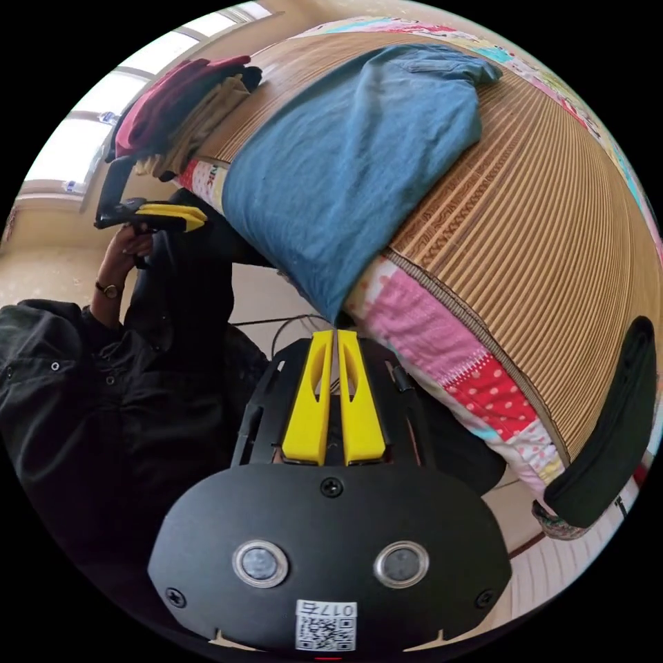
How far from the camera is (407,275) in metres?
0.152

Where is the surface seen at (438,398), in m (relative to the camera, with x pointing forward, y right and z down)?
(0.195, 0.121, 0.068)

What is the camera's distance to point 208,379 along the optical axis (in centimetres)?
28.9

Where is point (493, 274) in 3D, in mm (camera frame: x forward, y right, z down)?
(126, 139, -55)

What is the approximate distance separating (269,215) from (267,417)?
0.704ft

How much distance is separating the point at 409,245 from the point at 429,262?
0.023m

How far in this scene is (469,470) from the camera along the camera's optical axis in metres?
0.164

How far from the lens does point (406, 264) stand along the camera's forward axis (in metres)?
0.149

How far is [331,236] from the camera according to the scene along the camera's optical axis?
0.538ft

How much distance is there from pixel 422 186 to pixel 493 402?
0.213m

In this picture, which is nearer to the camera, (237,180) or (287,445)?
(287,445)

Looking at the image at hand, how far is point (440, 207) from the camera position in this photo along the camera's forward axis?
0.444 feet

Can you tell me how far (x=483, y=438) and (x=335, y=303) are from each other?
0.759ft

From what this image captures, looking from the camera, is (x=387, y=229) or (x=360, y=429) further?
(x=387, y=229)

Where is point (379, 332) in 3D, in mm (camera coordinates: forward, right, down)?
(191, 48, -7)

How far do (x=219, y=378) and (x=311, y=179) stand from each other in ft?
1.093

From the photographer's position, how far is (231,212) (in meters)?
0.228

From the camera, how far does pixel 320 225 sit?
166 mm

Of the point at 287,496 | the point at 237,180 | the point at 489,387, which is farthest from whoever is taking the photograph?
the point at 237,180

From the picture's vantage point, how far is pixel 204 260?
1.009 feet

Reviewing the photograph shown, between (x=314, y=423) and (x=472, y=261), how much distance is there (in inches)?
6.74

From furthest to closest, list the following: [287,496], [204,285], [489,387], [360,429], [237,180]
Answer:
[204,285] > [237,180] > [489,387] > [360,429] > [287,496]

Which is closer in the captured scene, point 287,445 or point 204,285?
point 287,445
